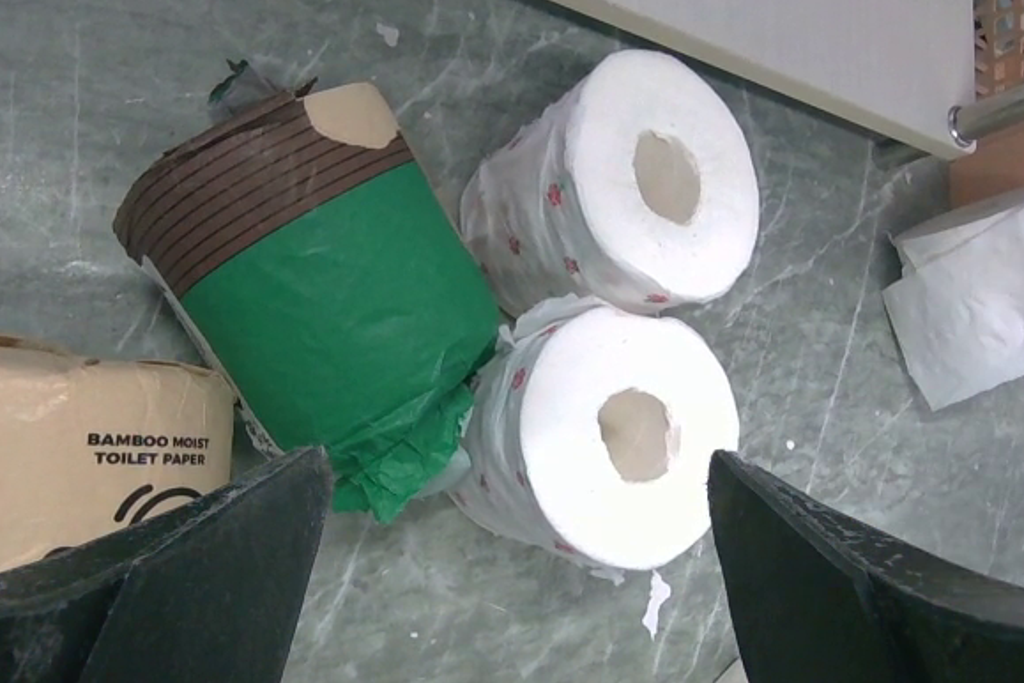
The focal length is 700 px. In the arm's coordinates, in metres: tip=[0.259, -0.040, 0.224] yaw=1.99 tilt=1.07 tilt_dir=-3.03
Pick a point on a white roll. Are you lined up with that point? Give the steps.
White roll: at (621, 199)
Where the gripper would land if lowered straight down: (385, 464)
Gap right in the picture: about 0.089 m
Gap up in the picture: about 0.110 m
Picture right, in the arm's axes = (cos(yaw), sin(yaw)) = (cos(1.99), sin(1.99)) = (-0.407, 0.913)
Picture up, in the arm's axes = (-sin(yaw), cos(yaw)) = (-0.913, -0.407)
Move = gap right * picture right + gap up * picture up = 0.089 * (-0.407, 0.913) + 0.110 * (-0.913, -0.407) = (-0.137, 0.036) m
New position = tip + move = (0.259, -0.040) + (-0.137, 0.036) = (0.122, -0.004) m
Distance to move = sqrt((-0.137)^2 + 0.036^2) = 0.142 m
Lined up (within 0.02 m)? 0.142 >= 0.02, so no
